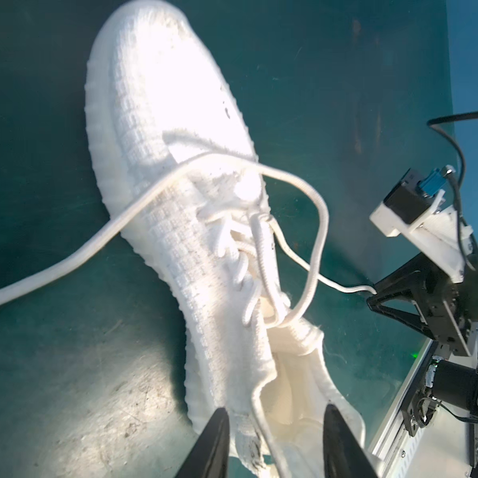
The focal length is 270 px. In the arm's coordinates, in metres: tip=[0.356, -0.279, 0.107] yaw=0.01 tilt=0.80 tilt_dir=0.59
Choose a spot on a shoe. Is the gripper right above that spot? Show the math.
Shoe: pixel (162, 112)
Where the gripper would land: (200, 363)
Error right in the picture: about -0.015 m
Error up in the picture: about 0.113 m
Picture right, in the arm's axes = (cos(yaw), sin(yaw)) = (cos(0.01), sin(0.01)) = (1.000, 0.010)
Picture up, in the arm's axes = (-sin(yaw), cos(yaw)) = (-0.010, 1.000)
Move = error right * picture right + error up * picture up = -0.015 * (1.000, 0.010) + 0.113 * (-0.010, 1.000) = (-0.016, 0.113) m
Goal = tip + move = (0.356, -0.279) + (-0.016, 0.113) = (0.340, -0.166) m
Distance to move = sqrt((-0.016)^2 + 0.113^2) = 0.114 m
Lined up (within 0.02 m)? 0.114 >= 0.02, so no
